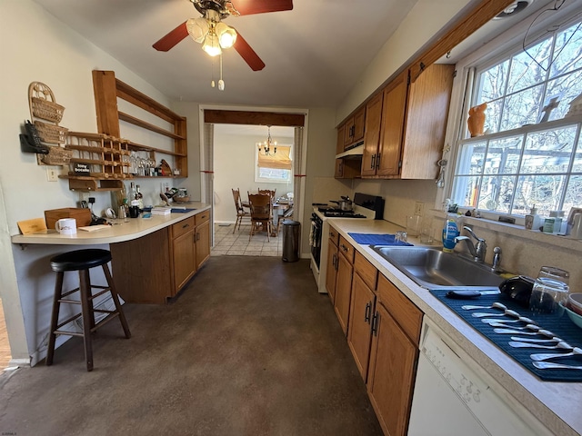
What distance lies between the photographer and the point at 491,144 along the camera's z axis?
1400 mm

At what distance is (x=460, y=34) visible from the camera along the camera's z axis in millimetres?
1234

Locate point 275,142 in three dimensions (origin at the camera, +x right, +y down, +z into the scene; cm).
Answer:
(-40, -203, 622)

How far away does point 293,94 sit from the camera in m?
3.15

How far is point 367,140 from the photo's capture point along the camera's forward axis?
2375 millimetres

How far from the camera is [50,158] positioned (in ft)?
5.39

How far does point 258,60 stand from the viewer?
5.86 ft

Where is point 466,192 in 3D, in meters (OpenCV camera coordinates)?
(1.19, -0.18, 1.58)

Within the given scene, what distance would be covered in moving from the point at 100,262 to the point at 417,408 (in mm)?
2019

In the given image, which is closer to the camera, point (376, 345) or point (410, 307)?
point (410, 307)

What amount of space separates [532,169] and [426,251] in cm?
67

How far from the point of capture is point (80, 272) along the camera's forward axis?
1567 millimetres

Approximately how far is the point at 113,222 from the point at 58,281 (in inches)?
24.7

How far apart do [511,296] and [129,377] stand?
216 centimetres

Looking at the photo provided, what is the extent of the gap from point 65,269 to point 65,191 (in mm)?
703

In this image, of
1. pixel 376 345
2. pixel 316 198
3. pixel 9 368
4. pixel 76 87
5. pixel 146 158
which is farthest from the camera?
pixel 316 198

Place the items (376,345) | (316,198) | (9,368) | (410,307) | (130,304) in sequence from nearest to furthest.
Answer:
(410,307) → (376,345) → (9,368) → (130,304) → (316,198)

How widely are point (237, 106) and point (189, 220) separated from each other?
205 centimetres

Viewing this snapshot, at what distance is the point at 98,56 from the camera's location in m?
2.18

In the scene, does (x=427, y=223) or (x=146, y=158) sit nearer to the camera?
(x=427, y=223)

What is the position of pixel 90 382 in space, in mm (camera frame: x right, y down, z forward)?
(-1291, 1063, 1497)

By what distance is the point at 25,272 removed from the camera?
5.11ft
